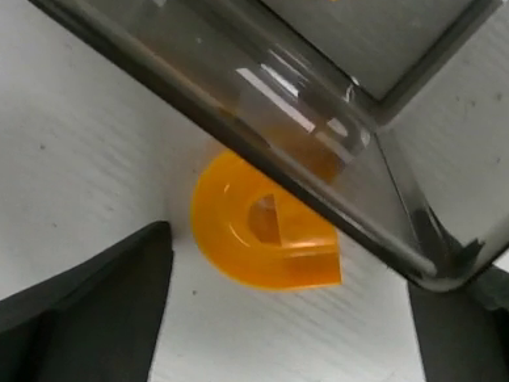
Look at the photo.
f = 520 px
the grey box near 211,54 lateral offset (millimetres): left by 11
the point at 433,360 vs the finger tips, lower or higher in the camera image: lower
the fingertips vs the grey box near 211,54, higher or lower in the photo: lower
